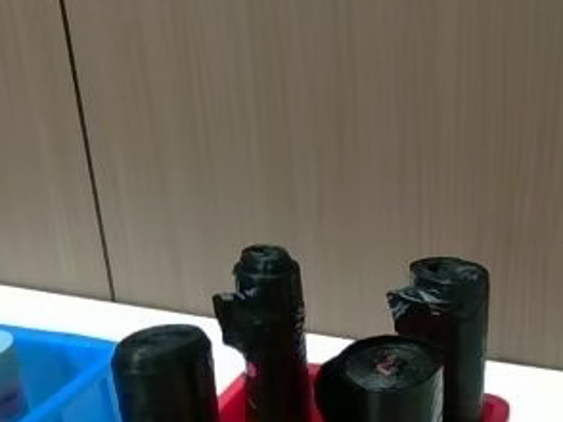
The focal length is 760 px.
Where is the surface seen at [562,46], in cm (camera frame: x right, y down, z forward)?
(20.0, -11.8, 52.0)

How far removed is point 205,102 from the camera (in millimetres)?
678

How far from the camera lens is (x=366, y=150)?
0.619 m

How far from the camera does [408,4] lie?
56.5cm

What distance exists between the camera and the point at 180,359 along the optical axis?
0.350 metres

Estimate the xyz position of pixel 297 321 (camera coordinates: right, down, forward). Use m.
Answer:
(0.011, 0.066, 0.457)

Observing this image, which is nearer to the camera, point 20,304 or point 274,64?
point 274,64

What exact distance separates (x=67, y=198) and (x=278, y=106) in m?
0.260

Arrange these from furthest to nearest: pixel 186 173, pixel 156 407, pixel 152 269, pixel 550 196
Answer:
pixel 152 269 → pixel 186 173 → pixel 550 196 → pixel 156 407

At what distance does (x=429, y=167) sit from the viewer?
23.54 inches

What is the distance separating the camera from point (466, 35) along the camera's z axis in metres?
0.551

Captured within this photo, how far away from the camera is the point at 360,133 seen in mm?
617

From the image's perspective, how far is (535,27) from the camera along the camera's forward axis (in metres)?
0.525

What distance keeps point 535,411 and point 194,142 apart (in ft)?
1.222

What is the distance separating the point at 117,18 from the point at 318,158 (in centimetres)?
21.6

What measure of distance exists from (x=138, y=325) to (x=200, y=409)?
1.335 ft

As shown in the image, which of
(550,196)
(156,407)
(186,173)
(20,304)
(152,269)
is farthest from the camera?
(20,304)

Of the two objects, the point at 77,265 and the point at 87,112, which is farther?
the point at 77,265

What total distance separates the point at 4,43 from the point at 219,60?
227 mm

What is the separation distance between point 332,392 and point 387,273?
1.099 feet

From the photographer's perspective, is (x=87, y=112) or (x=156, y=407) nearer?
(x=156, y=407)

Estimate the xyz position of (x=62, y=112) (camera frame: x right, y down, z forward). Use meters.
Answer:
(-0.201, -0.092, 0.753)

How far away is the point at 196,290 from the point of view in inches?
29.60
